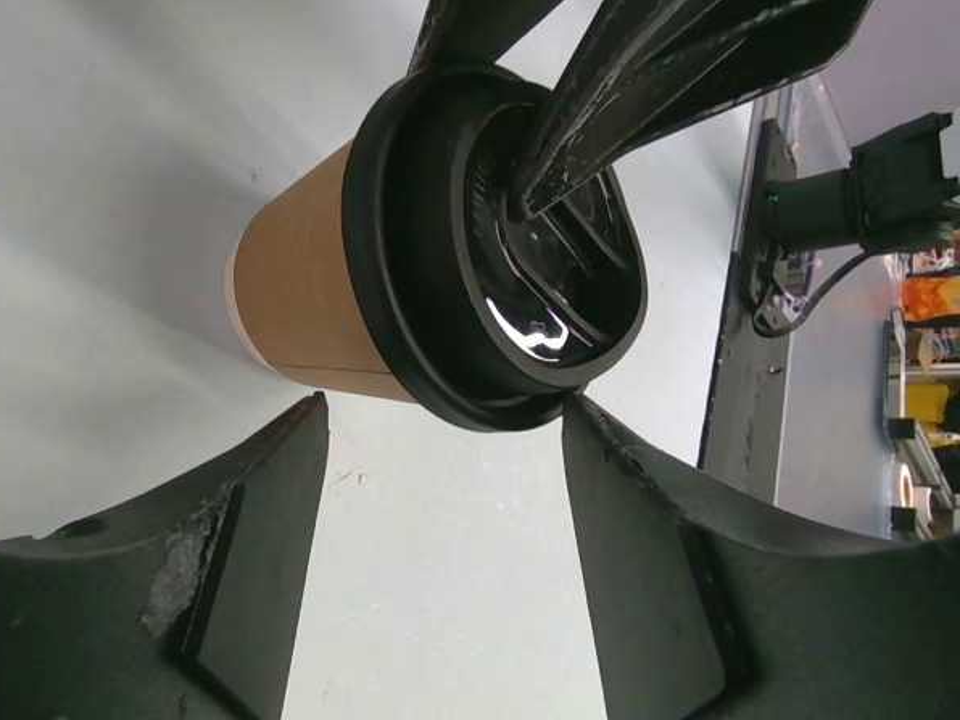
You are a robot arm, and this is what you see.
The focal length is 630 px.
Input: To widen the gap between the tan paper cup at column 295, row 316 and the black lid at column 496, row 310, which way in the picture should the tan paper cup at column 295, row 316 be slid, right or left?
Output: left
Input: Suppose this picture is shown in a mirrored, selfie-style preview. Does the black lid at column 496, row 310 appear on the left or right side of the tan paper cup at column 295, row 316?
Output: left
